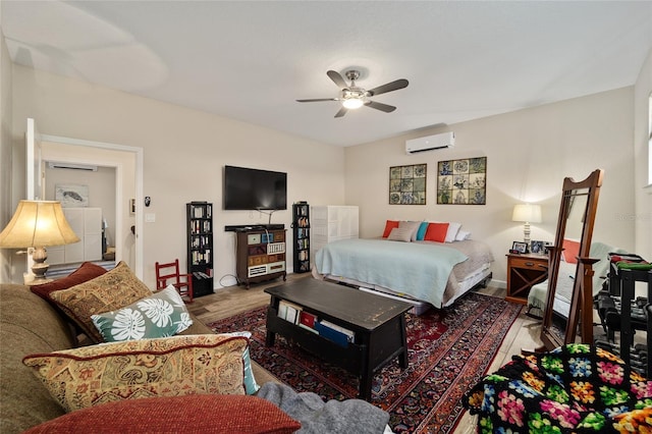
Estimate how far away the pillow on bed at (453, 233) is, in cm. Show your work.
Endpoints: (455, 222), (450, 242)
Physical size ≈ 32.0 cm
Apparent size = √((455 - 450)² + (242 - 222)²) = 21 px
Focal length ≈ 270 px
Distance from the camera = focal length × physical size / apparent size = 270 × 32.0 / 21 = 411.4 cm
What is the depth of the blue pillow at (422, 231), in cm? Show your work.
Endpoints: (424, 221), (419, 240)
Physical size ≈ 32.9 cm
Apparent size = √((424 - 419)² + (240 - 221)²) = 20 px
Distance from the camera = focal length × physical size / apparent size = 270 × 32.9 / 20 = 444.1 cm
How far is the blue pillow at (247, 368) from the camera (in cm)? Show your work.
Endpoints: (231, 332), (257, 392)
Physical size ≈ 23.2 cm
Apparent size = √((257 - 231)² + (392 - 332)²) = 65 px
Distance from the camera = focal length × physical size / apparent size = 270 × 23.2 / 65 = 96.4 cm
